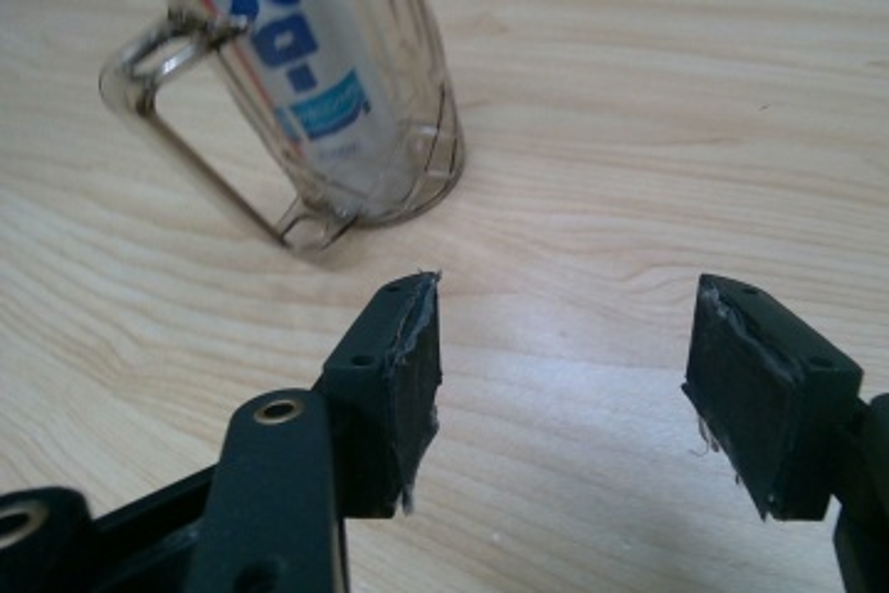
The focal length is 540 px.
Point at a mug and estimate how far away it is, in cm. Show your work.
Pixel: (332, 70)
Edges: (132, 126), (458, 126)
Size in the image = 458 - 132 = 326 px
Physical size: about 10.4 cm
Distance = focal length * physical size / size in the image = 540 * 10.4 / 326 = 17.2 cm
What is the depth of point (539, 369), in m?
0.164
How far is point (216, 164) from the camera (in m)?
0.255
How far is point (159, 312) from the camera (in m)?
0.204
